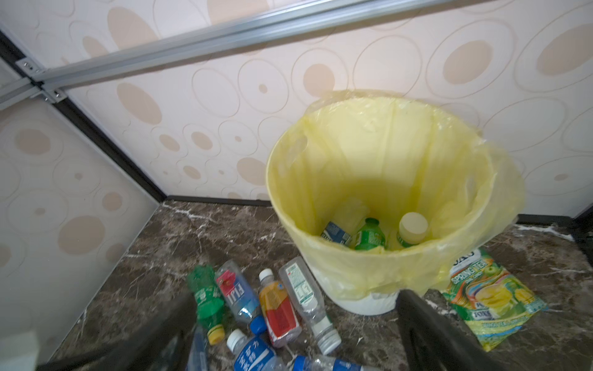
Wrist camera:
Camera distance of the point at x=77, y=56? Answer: 17.5 inches.
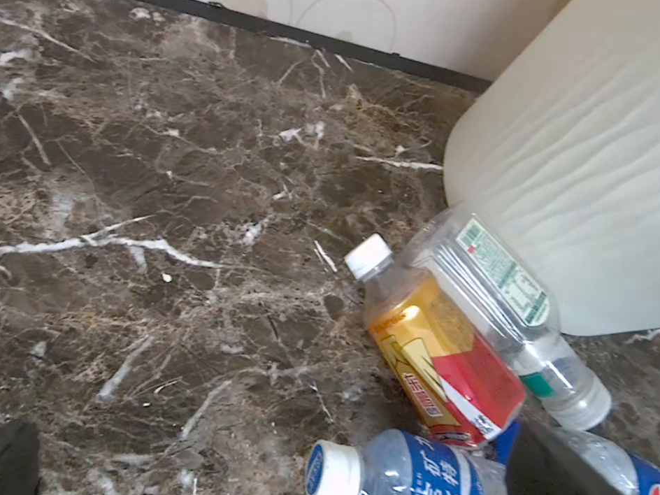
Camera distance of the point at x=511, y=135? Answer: 13.9 inches.
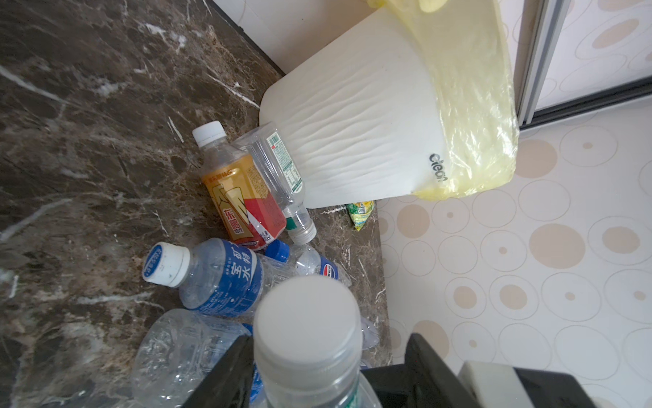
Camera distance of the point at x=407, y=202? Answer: 32.3 inches.
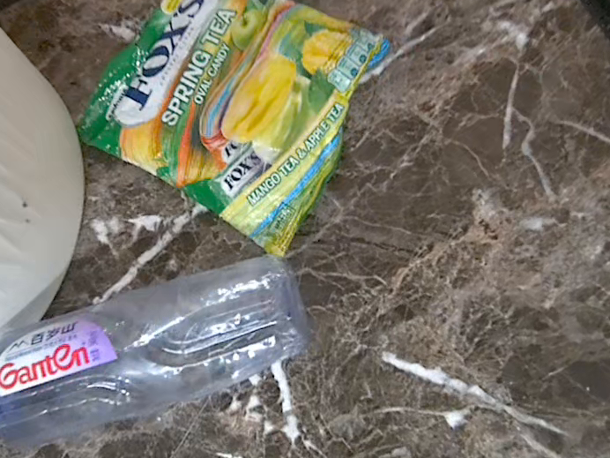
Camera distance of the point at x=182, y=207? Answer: 13.4 inches.
